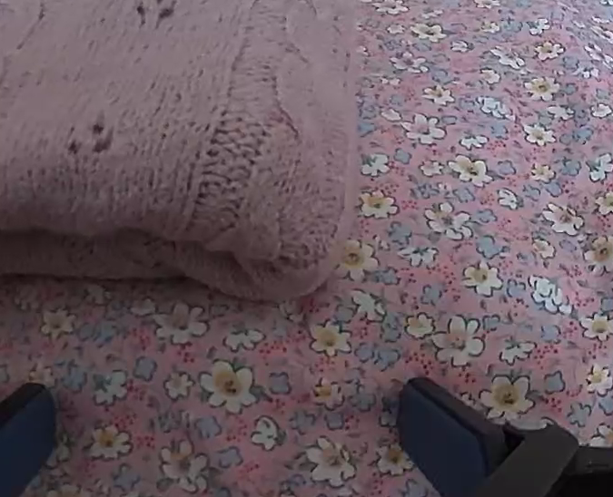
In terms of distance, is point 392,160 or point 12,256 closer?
point 12,256

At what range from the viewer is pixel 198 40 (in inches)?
5.68

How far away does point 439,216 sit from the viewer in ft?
0.59

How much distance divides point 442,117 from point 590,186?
50 mm

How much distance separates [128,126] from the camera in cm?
12.9

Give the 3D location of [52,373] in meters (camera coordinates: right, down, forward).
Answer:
(-0.060, 0.030, 0.152)

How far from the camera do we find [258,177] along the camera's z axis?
12.8cm

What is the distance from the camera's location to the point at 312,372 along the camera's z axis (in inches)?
6.00

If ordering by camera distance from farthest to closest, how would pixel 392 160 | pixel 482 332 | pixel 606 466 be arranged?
pixel 392 160 > pixel 482 332 > pixel 606 466

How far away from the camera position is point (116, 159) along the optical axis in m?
0.13

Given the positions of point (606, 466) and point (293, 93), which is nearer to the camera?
point (606, 466)

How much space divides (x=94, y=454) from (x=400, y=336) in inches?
2.95

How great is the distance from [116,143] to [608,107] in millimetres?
161

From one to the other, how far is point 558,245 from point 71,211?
0.12 meters

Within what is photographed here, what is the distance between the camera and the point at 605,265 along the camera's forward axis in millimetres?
168

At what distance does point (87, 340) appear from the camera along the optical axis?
0.16 metres

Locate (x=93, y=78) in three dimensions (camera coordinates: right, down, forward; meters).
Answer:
(-0.046, -0.037, 0.138)

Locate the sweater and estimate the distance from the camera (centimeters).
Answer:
(52, 92), 13.7 centimeters
